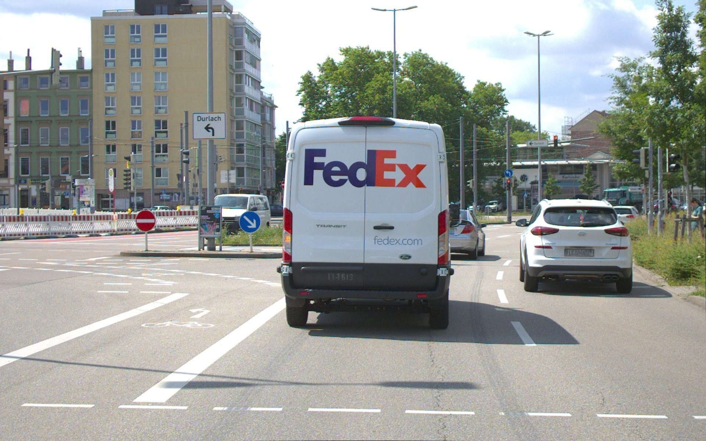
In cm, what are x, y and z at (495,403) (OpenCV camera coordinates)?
(114, 146, 988)

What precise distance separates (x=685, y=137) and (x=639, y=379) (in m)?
16.4

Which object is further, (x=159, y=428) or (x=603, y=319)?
(x=603, y=319)

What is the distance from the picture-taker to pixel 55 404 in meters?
9.52

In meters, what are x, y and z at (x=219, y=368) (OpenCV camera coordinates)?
(-1.21, 1.40, 11.61)

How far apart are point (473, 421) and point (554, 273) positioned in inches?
489

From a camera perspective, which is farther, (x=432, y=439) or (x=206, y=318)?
(x=206, y=318)

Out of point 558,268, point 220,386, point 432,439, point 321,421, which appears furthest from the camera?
point 558,268

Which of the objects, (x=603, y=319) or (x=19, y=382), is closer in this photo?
(x=19, y=382)

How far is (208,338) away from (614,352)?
4.47 metres

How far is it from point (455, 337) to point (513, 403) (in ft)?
15.7

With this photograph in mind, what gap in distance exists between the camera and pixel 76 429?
8504 mm

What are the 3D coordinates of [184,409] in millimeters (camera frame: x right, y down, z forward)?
(-1235, 1429, 9354)

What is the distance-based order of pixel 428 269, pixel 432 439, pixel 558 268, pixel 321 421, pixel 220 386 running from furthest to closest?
pixel 558 268 > pixel 428 269 > pixel 220 386 > pixel 321 421 > pixel 432 439

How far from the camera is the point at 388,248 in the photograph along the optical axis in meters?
14.2

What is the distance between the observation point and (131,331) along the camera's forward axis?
48.8 ft

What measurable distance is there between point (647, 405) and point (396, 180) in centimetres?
501

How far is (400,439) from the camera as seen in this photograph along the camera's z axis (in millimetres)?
8223

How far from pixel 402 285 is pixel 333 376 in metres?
3.01

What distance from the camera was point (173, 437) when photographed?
8.31 metres

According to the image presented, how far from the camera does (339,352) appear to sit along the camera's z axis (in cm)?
1310

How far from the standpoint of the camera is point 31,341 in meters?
13.5

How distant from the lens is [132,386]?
34.3 ft
